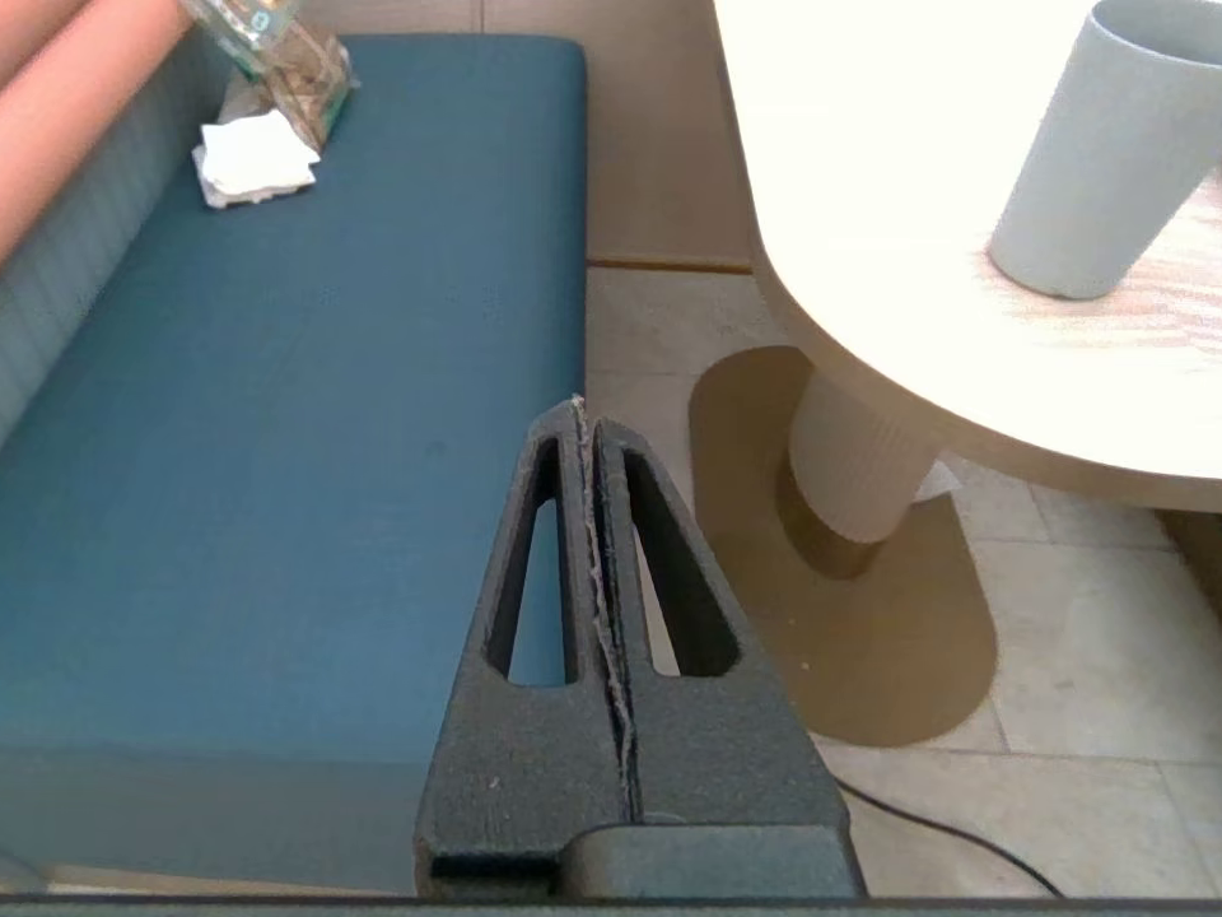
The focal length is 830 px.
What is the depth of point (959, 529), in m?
1.203
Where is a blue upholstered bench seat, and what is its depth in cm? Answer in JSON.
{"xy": [154, 679], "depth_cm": 58.1}
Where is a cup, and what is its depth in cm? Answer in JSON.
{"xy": [1179, 65], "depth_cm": 31.4}
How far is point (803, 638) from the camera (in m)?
1.092
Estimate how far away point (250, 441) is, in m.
0.726
